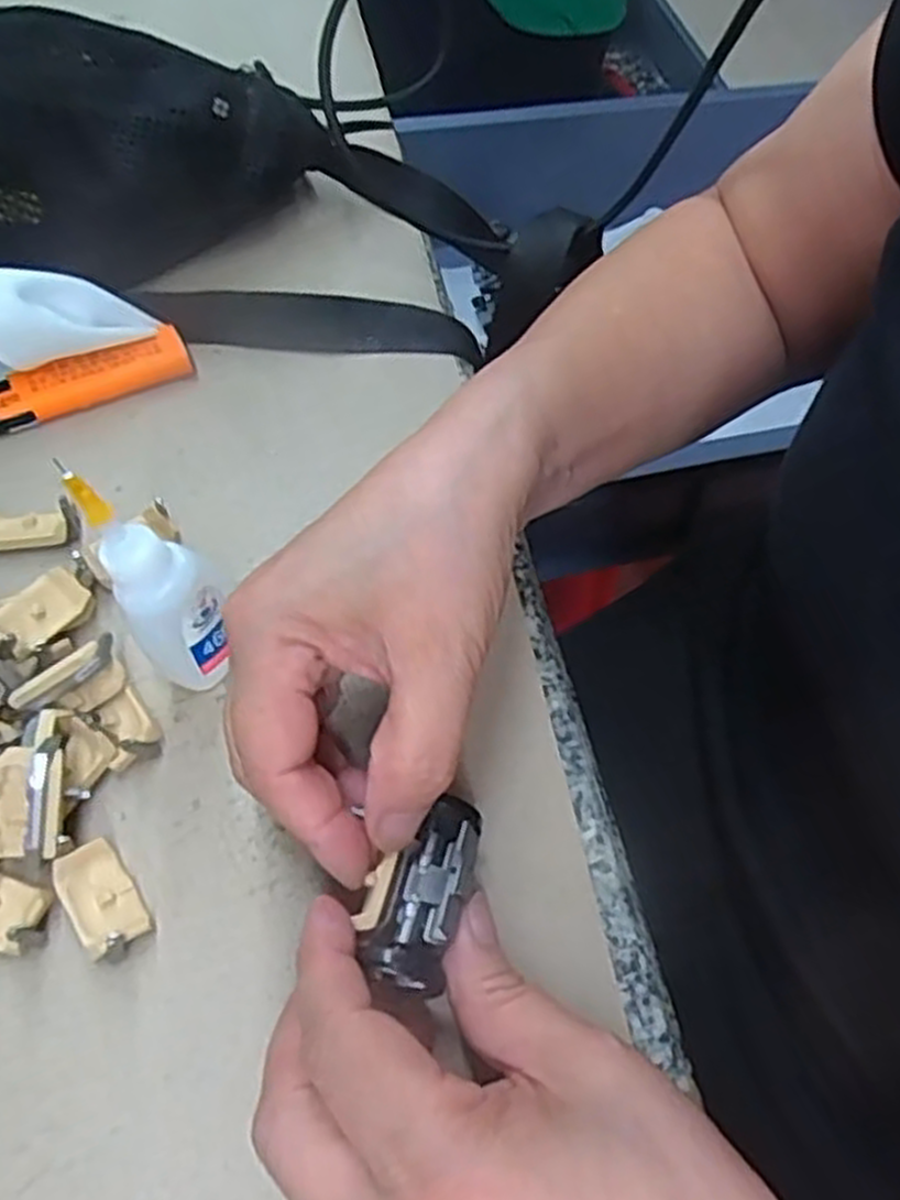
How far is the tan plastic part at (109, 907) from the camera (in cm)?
25.1
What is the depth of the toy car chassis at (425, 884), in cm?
23.1
